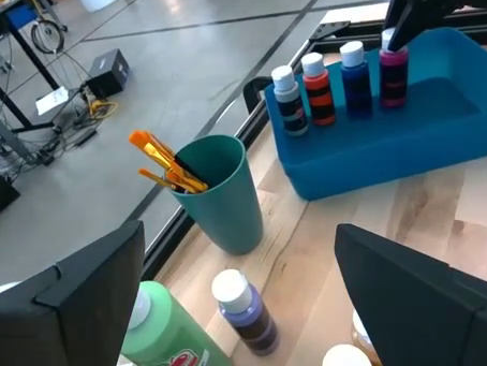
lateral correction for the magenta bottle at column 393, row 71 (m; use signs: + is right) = 0.221
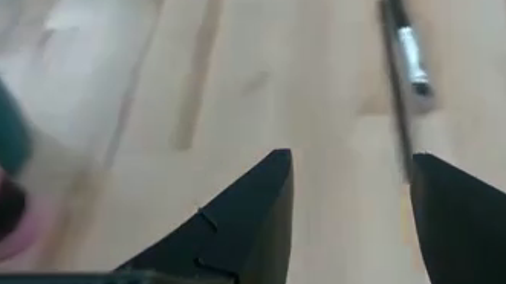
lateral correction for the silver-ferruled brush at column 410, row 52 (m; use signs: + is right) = 0.045
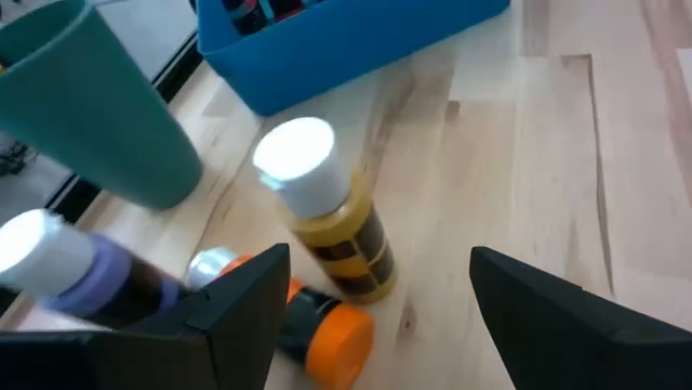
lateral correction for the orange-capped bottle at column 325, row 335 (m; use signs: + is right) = -0.020
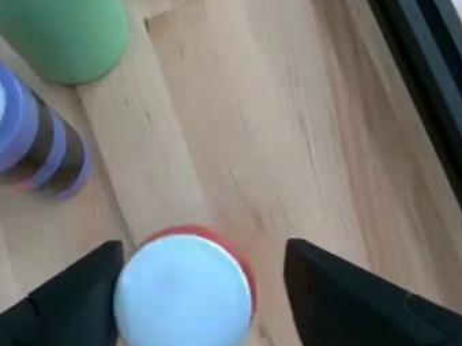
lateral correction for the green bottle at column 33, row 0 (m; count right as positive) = -0.053
